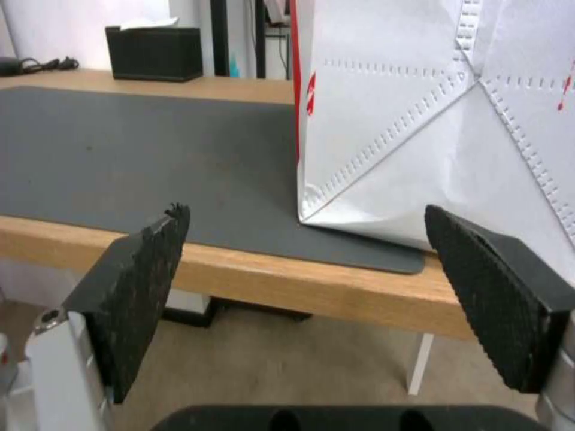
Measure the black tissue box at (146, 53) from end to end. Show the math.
Physical span ≈ 22.9 cm
Edge pixels: (110, 53), (201, 54)
Span in pixels = √((201 - 110)² + (54 - 53)²) = 91 px
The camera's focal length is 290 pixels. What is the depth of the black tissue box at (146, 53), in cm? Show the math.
Depth = focal length × physical span / span in pixels = 290 × 22.9 / 91 = 73.0 cm
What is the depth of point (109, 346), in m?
0.078
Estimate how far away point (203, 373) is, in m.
1.089
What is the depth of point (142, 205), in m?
0.303
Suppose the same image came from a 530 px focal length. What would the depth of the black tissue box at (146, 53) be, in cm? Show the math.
Depth = focal length × physical span / span in pixels = 530 × 22.9 / 91 = 133.4 cm
